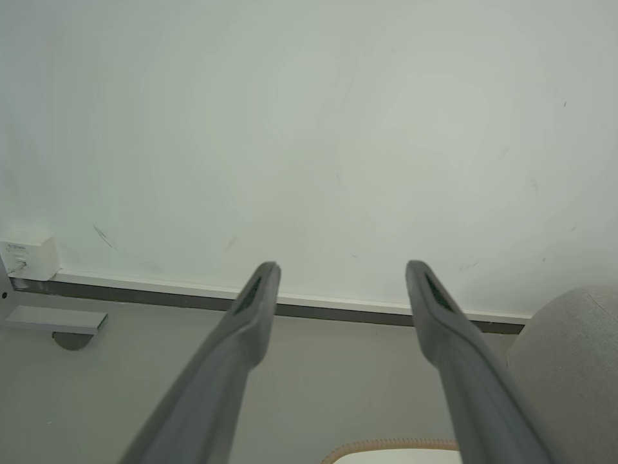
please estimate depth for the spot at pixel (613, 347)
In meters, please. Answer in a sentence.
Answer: In this image, the depth of the spot at pixel (613, 347) is roughly 0.41 m.
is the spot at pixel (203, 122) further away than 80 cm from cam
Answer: no
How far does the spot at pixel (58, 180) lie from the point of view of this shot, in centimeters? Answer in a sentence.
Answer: The spot at pixel (58, 180) sits 63 cm from the camera.
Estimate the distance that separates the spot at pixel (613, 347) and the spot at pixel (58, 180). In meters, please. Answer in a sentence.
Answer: The distance separating the spot at pixel (613, 347) and the spot at pixel (58, 180) is roughly 1.00 m.
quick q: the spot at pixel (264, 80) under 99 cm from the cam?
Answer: yes
